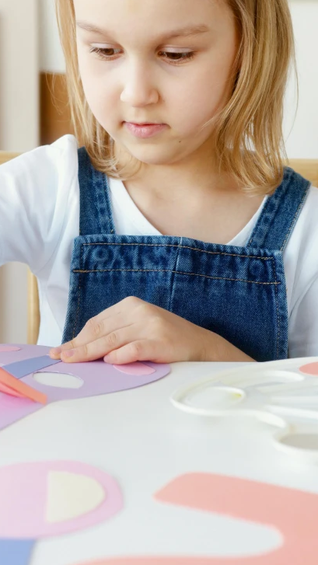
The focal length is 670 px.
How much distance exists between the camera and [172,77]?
0.58 metres

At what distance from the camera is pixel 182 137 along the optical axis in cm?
63

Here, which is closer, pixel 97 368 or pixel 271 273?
pixel 97 368

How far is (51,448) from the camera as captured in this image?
11.2 inches

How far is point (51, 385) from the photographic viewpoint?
1.27 feet

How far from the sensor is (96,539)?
0.21 metres

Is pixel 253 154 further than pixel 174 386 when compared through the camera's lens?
Yes

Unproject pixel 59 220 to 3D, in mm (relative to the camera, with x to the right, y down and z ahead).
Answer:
(-104, -65, 702)

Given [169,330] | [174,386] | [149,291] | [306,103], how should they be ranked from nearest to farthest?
[174,386] < [169,330] < [149,291] < [306,103]

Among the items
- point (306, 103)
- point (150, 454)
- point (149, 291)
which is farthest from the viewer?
point (306, 103)

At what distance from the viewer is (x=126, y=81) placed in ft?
1.86

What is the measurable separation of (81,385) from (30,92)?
3.38 feet

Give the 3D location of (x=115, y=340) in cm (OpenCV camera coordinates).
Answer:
(-3, 4, 46)

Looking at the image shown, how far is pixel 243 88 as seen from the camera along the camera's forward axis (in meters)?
0.68

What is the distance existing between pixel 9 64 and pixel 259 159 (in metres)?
0.73

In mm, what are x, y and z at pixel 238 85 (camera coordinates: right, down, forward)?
(81, -201, 681)

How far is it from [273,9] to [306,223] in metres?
0.22

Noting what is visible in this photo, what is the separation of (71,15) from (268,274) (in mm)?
339

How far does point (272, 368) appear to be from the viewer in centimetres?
42

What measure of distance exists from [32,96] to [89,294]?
0.77 m

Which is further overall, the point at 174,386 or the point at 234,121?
the point at 234,121

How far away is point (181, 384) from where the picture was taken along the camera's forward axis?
1.31ft

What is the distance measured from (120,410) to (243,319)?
353 millimetres
